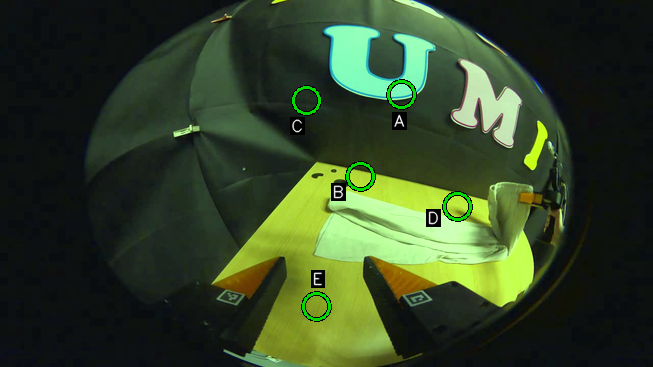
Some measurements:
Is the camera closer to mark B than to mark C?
no
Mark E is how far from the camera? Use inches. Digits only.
8.4
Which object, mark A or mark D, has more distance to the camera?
mark D
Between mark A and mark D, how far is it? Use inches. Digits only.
19.9
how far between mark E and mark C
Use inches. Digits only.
24.4
